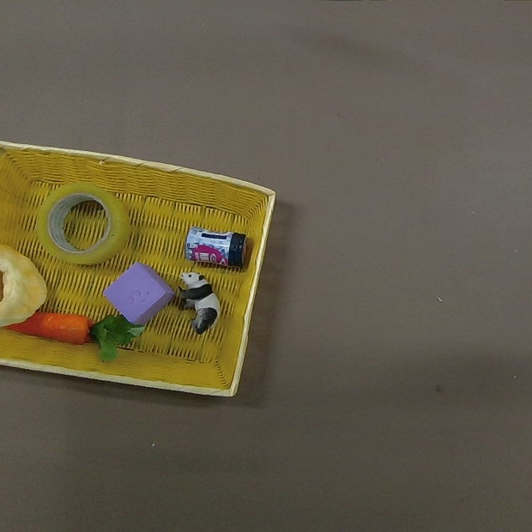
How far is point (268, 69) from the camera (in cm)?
91.8
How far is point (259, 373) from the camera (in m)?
0.850
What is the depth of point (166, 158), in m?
0.890
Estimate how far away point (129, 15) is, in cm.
92.6
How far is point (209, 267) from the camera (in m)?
0.858
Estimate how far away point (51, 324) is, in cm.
81.1
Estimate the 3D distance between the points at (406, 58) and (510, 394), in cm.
52.9
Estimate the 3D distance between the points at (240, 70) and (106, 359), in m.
0.468
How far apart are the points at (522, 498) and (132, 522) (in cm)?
54.7
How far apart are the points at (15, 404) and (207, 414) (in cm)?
26.7
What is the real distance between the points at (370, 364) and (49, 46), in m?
0.697
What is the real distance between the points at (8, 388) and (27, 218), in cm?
24.2
